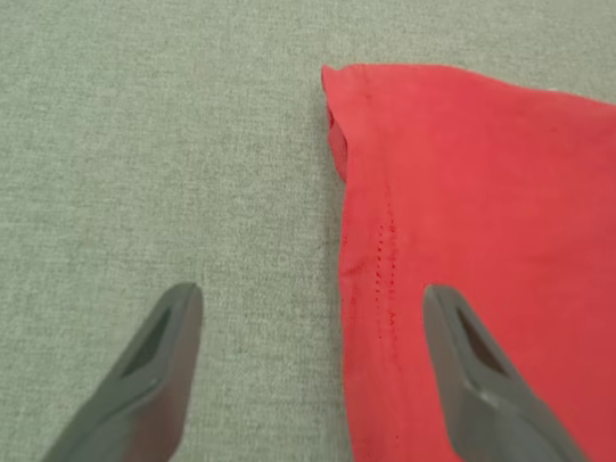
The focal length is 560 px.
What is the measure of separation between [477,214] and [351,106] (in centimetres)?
6.1

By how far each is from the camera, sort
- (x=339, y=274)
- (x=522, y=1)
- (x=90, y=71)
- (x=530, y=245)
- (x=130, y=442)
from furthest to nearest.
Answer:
(x=522, y=1), (x=90, y=71), (x=530, y=245), (x=339, y=274), (x=130, y=442)

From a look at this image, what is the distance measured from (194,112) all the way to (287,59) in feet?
0.16

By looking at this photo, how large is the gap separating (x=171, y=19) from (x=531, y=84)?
156 mm

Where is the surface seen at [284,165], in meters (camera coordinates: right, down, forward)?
(-0.008, -0.023, 0.204)

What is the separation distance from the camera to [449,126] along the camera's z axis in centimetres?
21.9

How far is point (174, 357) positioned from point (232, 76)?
16.4cm

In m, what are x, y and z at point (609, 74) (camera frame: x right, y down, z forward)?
(0.136, -0.070, 0.255)

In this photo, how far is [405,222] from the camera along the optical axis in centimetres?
19.1

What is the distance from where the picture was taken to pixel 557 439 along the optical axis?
0.07 meters

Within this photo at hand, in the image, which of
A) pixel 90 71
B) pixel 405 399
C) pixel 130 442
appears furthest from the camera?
pixel 90 71

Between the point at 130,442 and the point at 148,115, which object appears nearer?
the point at 130,442

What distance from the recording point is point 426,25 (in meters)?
0.26

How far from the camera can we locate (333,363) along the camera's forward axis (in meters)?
0.17

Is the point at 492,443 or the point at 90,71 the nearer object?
the point at 492,443

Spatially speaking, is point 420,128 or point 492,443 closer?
point 492,443

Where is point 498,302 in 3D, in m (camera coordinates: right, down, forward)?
(0.064, 0.024, 0.185)

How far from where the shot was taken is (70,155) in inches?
7.83

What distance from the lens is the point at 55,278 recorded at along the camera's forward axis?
0.567 ft

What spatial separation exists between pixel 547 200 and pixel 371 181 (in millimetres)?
69

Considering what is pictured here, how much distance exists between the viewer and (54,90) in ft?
0.71

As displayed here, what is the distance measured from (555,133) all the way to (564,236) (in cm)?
4.7

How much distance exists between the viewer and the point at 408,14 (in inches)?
10.39
